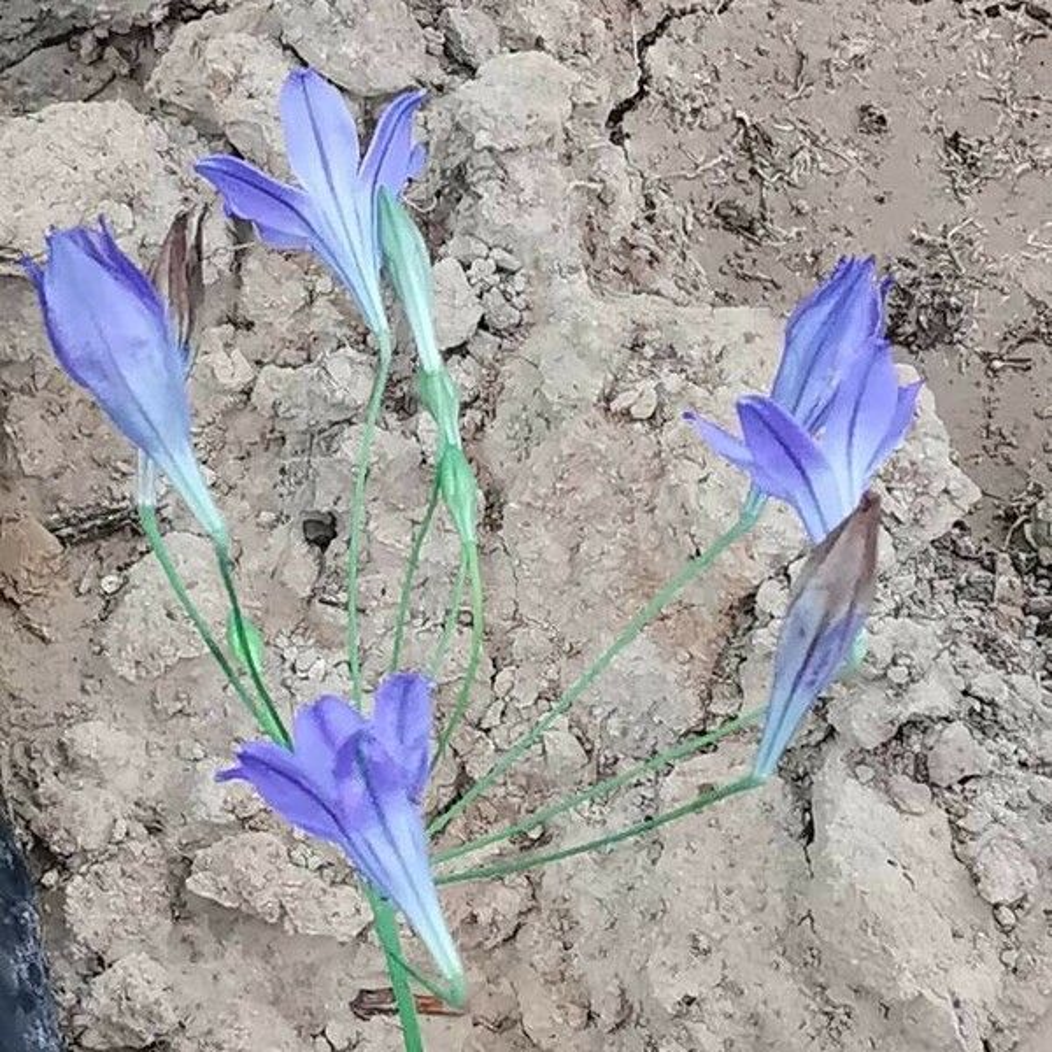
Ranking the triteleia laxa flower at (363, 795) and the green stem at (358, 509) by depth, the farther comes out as the green stem.
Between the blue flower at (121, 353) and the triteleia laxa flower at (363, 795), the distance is 2.4 inches.
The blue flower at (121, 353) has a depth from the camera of 14.1 inches.
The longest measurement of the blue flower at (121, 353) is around 1.6 inches.
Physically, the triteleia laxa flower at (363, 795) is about 1.4 inches in length.
